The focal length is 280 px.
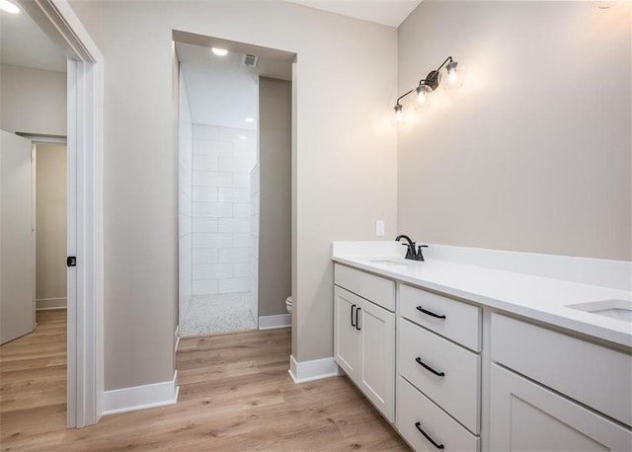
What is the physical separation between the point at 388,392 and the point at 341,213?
117cm

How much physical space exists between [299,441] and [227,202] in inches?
146

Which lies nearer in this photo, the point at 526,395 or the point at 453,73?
the point at 526,395

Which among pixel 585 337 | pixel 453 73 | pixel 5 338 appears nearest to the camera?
pixel 585 337

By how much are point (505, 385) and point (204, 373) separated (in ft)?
6.40

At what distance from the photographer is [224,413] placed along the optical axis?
162cm

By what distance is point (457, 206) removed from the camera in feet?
5.50

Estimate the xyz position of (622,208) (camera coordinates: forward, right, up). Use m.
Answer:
(0.98, 1.08, 0.06)

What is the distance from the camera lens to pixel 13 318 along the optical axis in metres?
2.65

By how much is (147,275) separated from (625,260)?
7.36 feet

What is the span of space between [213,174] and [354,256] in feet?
10.6

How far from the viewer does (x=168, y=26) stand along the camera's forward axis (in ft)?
5.60

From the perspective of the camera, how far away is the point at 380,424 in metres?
1.53

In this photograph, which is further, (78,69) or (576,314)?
(78,69)

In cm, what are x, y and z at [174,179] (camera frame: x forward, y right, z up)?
(195, -100, 33)

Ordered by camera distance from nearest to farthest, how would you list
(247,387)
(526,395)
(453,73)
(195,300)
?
1. (526,395)
2. (453,73)
3. (247,387)
4. (195,300)

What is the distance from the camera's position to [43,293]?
3512 millimetres

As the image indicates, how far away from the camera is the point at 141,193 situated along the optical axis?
1.68 metres

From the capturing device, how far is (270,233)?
3021 mm

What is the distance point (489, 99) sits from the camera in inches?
58.2

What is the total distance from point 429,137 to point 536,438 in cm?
165

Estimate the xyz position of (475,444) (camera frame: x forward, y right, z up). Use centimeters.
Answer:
(91, 53, -72)
